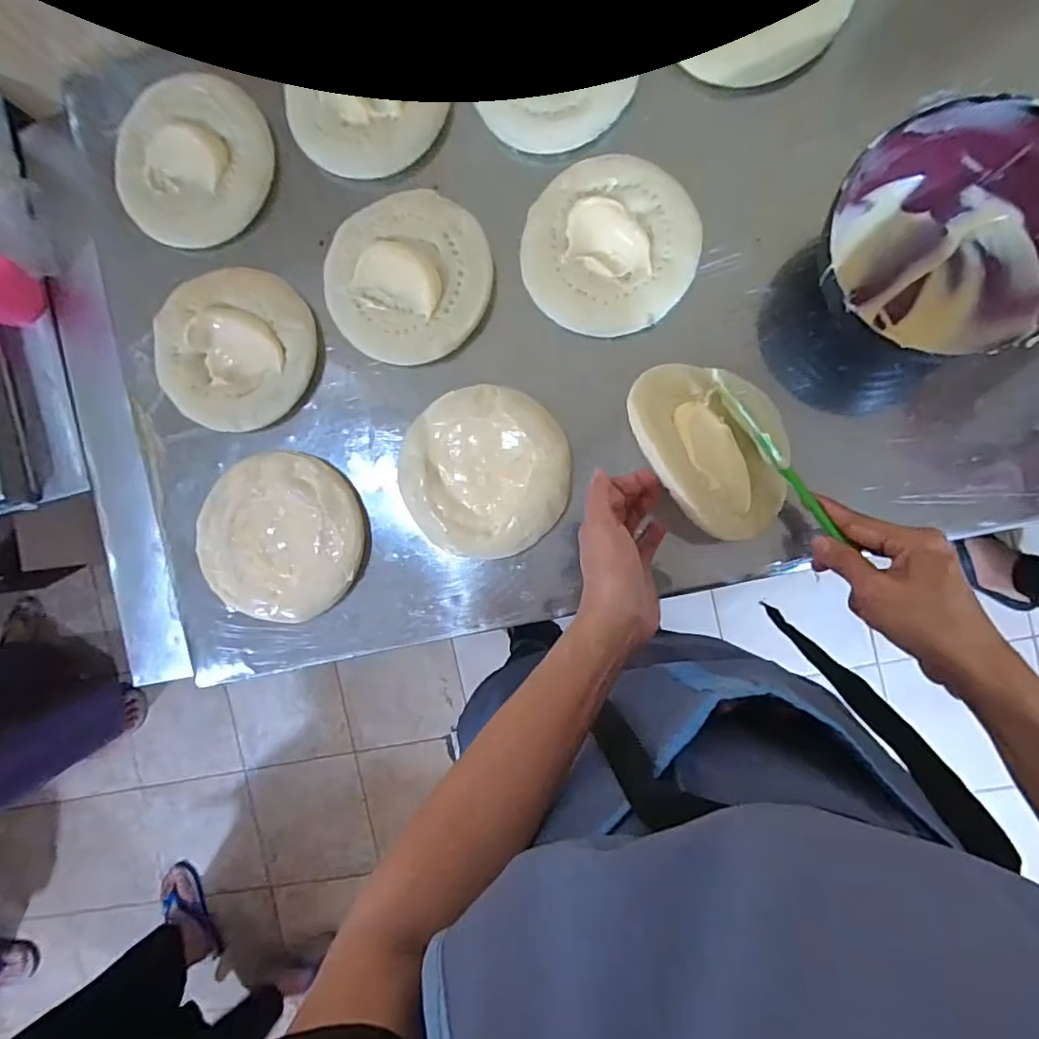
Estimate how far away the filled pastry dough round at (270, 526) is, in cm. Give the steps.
Edges: (280, 451), (280, 623)
Real span ≈ 15.7 cm
Span in pixels = 623 − 451 = 172 px
Focal length ≈ 550 px
Distance from the camera = focal length × real span / span in pixels = 550 × 15.7 / 172 = 50.2 cm
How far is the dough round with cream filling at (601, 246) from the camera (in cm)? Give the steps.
Edges: (611, 154), (611, 338)
Real span ≈ 15.5 cm
Span in pixels = 338 − 154 = 184 px
Distance from the camera = focal length × real span / span in pixels = 550 × 15.5 / 184 = 46.3 cm
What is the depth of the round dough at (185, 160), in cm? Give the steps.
Edges: (194, 72), (194, 249)
Real span ≈ 16.1 cm
Span in pixels = 249 − 72 = 177 px
Distance from the camera = focal length × real span / span in pixels = 550 × 16.1 / 177 = 50.0 cm
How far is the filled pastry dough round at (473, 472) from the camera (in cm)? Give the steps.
Edges: (484, 383), (484, 560)
Real span ≈ 15.5 cm
Span in pixels = 560 − 383 = 177 px
Distance from the camera = focal length × real span / span in pixels = 550 × 15.5 / 177 = 48.2 cm
